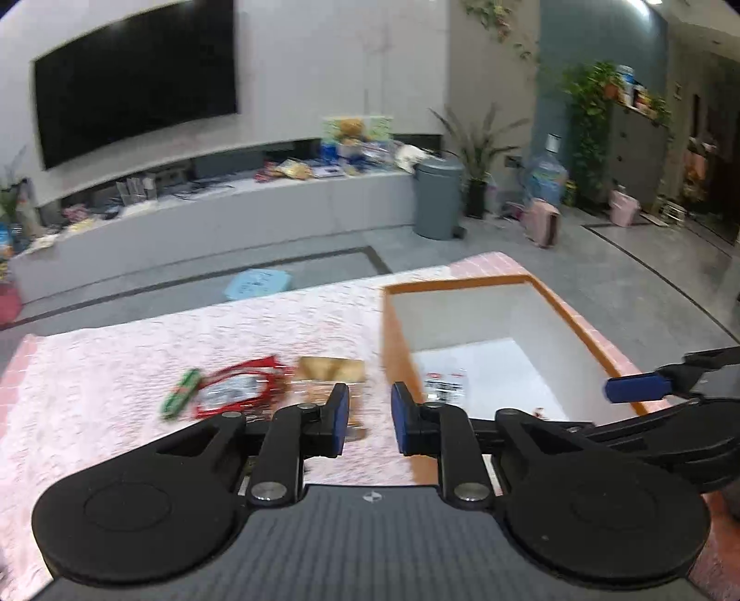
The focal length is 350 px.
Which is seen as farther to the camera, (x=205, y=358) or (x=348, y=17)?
(x=348, y=17)

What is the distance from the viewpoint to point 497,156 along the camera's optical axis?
206.5 centimetres

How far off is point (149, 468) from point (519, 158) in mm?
2562

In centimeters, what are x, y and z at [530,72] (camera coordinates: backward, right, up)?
(-174.5, 106.4, 161.6)

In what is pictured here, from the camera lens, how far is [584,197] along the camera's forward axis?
2235 mm

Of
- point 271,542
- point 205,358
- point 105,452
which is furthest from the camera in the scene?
point 205,358

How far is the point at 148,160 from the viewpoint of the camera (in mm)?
1439

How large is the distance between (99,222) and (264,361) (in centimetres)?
170.9

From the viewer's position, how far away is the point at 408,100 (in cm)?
170.1

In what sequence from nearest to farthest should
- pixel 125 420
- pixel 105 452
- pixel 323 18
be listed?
pixel 105 452
pixel 125 420
pixel 323 18

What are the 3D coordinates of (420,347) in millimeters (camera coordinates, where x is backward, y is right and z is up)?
(-472, 65, -51)

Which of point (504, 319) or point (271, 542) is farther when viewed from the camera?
point (504, 319)

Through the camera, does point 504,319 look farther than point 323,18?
No

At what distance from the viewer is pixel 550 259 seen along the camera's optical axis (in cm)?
160.6

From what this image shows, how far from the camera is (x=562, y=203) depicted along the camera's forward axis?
233.0cm

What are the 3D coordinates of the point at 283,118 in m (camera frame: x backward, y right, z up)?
(-1.571, -0.471, 1.011)

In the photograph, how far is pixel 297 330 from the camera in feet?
1.683

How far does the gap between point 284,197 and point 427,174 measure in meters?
0.700

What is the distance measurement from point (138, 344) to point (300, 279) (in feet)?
3.208

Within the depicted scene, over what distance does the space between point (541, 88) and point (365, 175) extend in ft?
4.910

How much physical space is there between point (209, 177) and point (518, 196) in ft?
6.666

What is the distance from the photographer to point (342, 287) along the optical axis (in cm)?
60.4

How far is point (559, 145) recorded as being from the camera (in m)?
2.083
